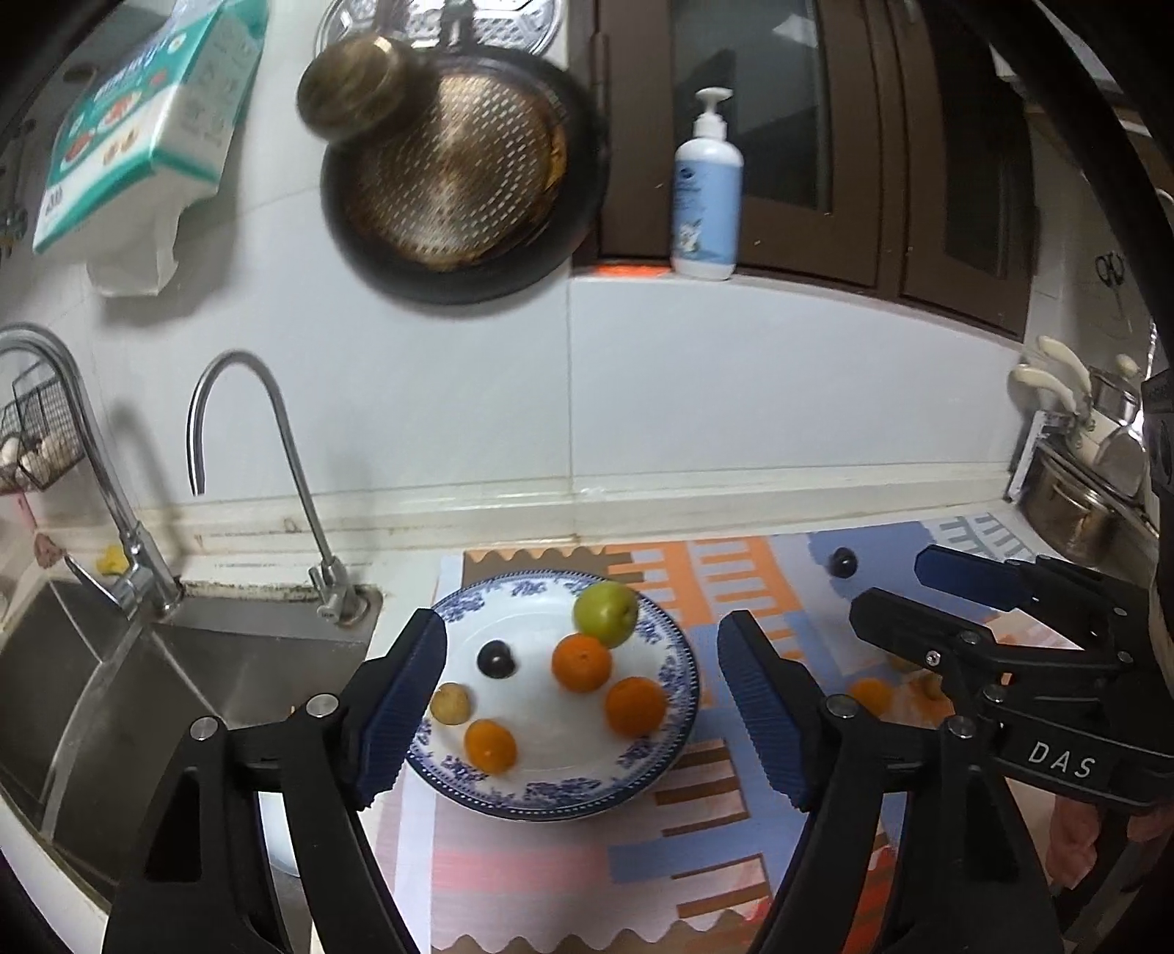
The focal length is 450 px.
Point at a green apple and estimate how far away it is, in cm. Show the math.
Location: (606, 614)
Endpoints: (578, 595), (635, 627)
Size in the image = sqrt((635 - 578)**2 + (627 - 595)**2) = 65 px
Physical size ~ 4.8 cm
Depth = focal length * physical size / size in the image = 450 * 4.8 / 65 = 33.2 cm
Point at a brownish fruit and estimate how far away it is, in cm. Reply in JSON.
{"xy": [448, 704], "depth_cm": 26.4}
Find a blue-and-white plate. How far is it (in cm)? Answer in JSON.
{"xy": [664, 654], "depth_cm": 31.3}
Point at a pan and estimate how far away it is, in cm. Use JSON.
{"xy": [456, 175], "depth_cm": 24.6}
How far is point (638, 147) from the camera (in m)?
0.33
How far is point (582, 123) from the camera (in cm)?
24.2
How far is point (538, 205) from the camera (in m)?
0.27
